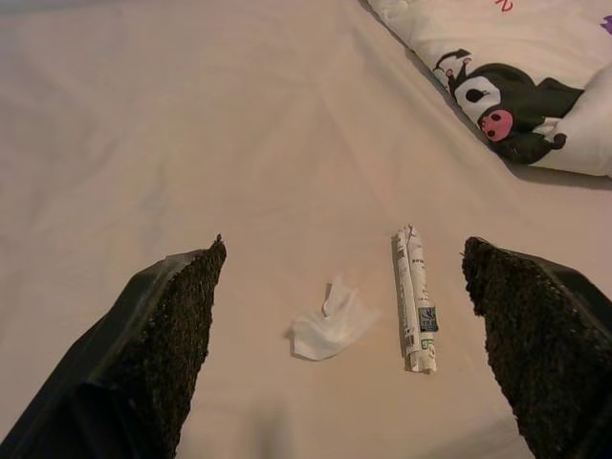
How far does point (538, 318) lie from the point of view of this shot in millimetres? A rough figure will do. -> approx. 74 millimetres
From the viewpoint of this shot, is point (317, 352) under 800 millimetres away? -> yes
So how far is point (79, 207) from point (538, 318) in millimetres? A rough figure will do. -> approx. 503 millimetres
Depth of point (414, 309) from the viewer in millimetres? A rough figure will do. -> approx. 368 millimetres
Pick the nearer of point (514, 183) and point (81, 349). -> point (81, 349)
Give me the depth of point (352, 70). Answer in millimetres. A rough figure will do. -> approx. 605 millimetres
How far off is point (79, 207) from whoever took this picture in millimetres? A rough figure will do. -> approx. 462 millimetres
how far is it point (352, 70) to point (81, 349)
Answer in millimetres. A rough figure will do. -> approx. 612 millimetres
